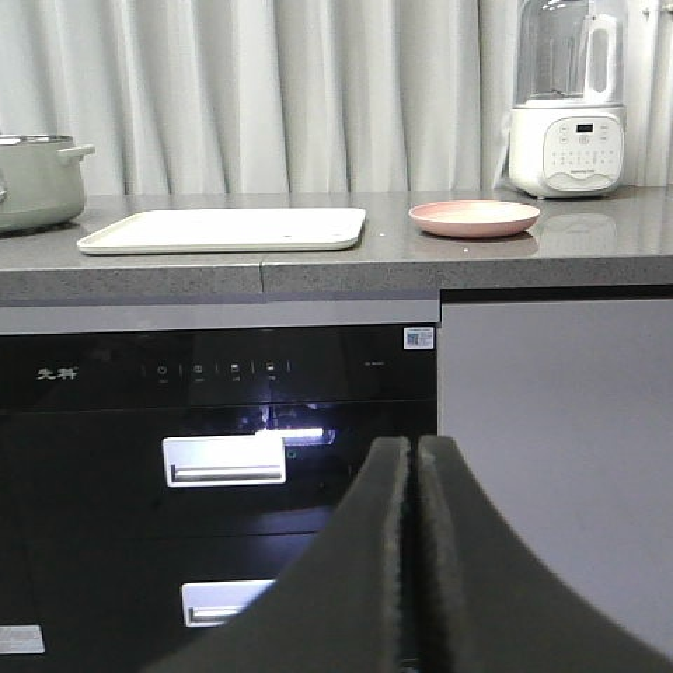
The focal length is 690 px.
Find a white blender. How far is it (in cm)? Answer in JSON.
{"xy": [565, 143], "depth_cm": 125.1}
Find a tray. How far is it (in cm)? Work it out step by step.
Location: (211, 230)
Edge pixels: (92, 233), (360, 227)
Size in pixels = √((360 − 92)² + (233 − 227)²) = 268 px
True size ≈ 38.0 cm
Distance from the camera = focal length × true size / size in pixels = 690 × 38.0 / 268 = 97.8 cm
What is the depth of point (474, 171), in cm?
147.7
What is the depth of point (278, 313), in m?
0.902
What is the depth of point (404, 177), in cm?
147.3
